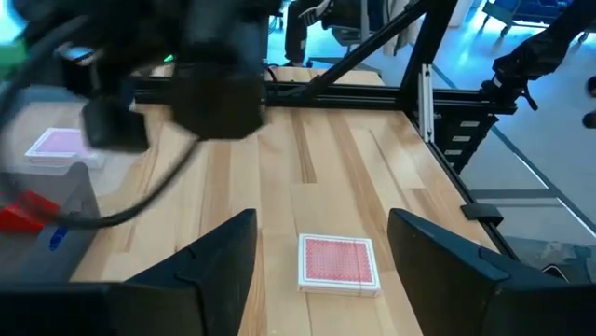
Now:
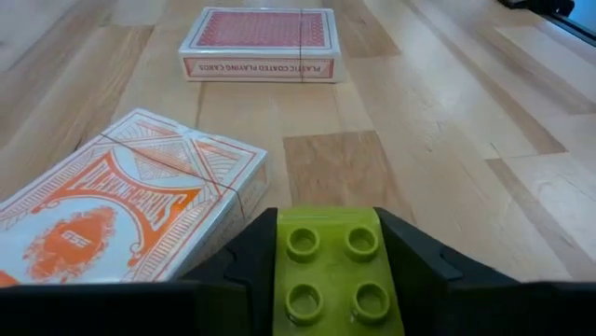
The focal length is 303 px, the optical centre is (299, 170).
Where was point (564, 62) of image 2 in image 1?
hidden
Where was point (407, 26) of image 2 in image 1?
hidden
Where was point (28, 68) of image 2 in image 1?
hidden
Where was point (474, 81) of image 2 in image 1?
hidden
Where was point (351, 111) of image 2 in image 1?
[385, 323]
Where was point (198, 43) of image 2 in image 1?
[307, 276]
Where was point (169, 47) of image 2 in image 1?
[281, 258]
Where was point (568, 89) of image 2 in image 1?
hidden
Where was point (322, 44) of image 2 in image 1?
[371, 280]
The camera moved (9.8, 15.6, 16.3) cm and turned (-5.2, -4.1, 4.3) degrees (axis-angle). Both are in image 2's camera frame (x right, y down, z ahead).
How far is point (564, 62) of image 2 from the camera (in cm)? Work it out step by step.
In image 1: hidden, so can't triangulate
Depth by eye: about 19.9 cm
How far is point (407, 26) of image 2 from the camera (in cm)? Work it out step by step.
In image 1: hidden, so can't triangulate
Depth by eye: about 23.3 cm
